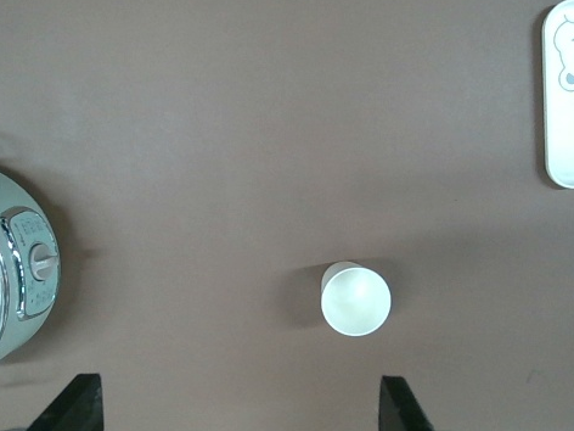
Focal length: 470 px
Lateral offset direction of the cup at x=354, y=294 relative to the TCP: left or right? Right.
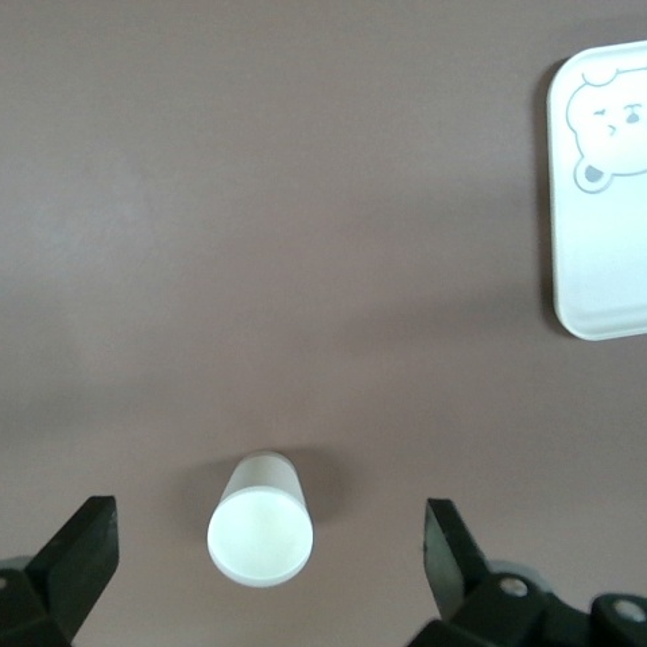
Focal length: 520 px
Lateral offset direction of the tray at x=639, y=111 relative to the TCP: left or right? Right.
